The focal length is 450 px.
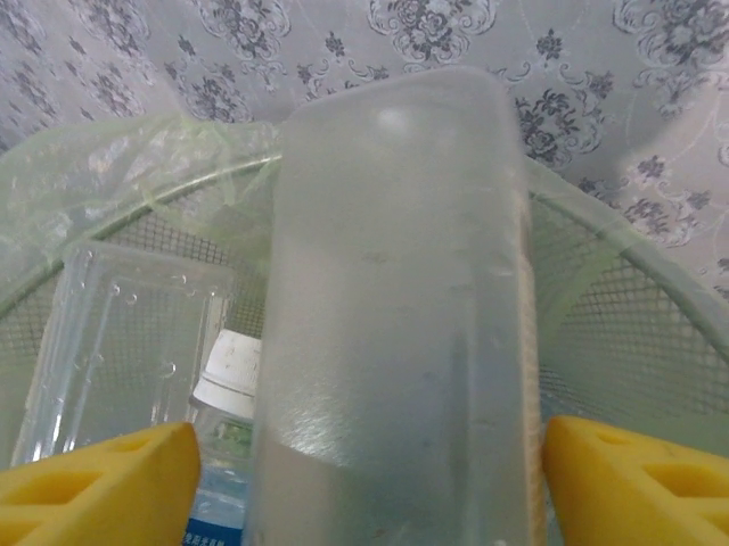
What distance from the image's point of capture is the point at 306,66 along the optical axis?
27.2 cm

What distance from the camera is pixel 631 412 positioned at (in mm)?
145

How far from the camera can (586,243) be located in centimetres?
14.0

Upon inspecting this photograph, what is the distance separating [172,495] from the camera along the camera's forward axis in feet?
0.273

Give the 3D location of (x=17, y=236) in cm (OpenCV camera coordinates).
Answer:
(-12.9, -1.4, 16.2)

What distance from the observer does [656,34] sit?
18.6 cm

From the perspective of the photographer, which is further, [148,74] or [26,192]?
[148,74]

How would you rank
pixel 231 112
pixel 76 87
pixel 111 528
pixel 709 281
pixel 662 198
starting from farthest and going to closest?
pixel 76 87
pixel 231 112
pixel 709 281
pixel 662 198
pixel 111 528

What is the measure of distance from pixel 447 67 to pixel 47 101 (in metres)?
0.405

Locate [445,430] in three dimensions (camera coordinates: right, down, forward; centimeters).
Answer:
(1.5, 2.9, 8.1)

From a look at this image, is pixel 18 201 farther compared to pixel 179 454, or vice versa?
pixel 18 201

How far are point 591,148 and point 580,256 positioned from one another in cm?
12.5

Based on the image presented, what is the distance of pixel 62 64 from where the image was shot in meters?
0.369

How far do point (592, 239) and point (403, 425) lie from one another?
0.092 metres

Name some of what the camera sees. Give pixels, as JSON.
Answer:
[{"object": "cloudy bottle", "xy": [400, 319]}]

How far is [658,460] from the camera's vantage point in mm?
71

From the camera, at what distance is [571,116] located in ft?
0.751

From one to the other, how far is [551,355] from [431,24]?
16.9 centimetres
